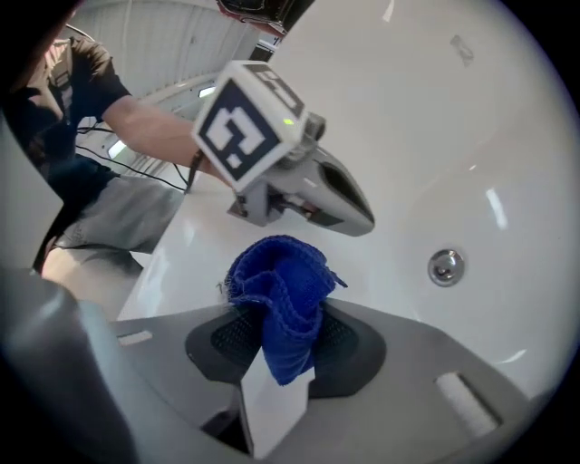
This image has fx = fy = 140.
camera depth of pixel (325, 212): 4.8 inches.
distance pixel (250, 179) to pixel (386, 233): 9.9 inches.
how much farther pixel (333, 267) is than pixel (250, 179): 4.3 inches.
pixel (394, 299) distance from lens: 7.1 inches.
